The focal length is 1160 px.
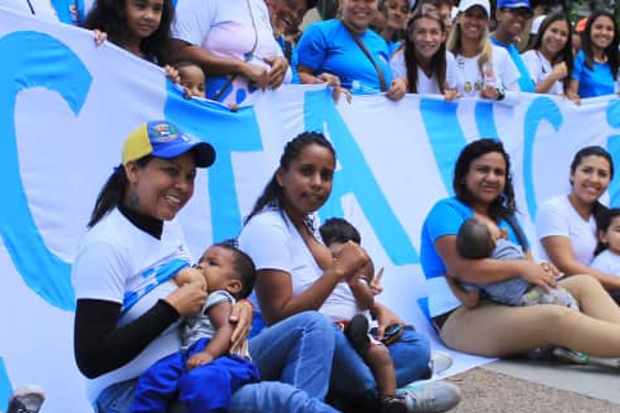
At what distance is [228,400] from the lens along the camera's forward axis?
3991 mm

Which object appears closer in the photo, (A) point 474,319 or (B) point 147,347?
(B) point 147,347

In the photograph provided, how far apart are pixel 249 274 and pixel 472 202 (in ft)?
7.15

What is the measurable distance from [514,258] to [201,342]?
2.49m

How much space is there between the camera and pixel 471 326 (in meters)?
6.31

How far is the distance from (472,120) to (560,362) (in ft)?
6.74

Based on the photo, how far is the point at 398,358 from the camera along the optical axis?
5.27m

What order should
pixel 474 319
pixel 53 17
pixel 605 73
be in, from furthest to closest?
pixel 605 73 > pixel 474 319 > pixel 53 17

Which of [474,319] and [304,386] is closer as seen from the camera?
[304,386]

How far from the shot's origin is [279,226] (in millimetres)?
4850

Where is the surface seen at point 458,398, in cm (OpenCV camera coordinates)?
(64, 82, 498)

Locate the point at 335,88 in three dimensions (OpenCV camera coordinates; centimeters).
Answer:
(15, -69, 680)

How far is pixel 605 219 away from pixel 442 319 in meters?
1.22

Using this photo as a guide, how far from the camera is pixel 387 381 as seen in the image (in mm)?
4810

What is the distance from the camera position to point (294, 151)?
16.2ft

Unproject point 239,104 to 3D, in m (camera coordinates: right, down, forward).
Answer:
(-0.37, -0.54, 6.21)

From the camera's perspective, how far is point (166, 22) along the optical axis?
5.68 meters

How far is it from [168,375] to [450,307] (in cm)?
284

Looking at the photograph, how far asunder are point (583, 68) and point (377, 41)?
7.32ft

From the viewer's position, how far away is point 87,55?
17.3 feet

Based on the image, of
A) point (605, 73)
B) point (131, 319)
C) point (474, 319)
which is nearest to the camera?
point (131, 319)

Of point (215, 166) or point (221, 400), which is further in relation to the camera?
point (215, 166)

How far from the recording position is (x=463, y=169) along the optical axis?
6232 mm
